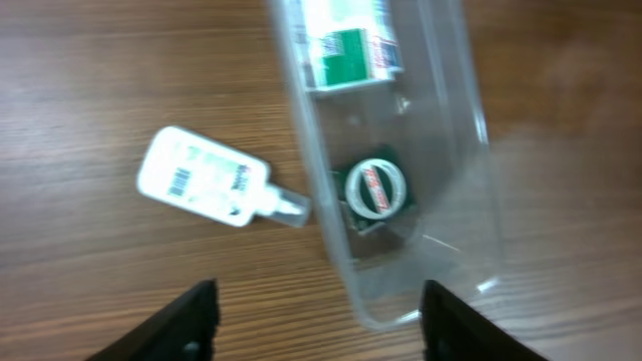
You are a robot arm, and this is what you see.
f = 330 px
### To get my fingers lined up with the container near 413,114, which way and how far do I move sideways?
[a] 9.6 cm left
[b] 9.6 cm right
b

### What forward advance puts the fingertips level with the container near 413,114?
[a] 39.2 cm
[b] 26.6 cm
b

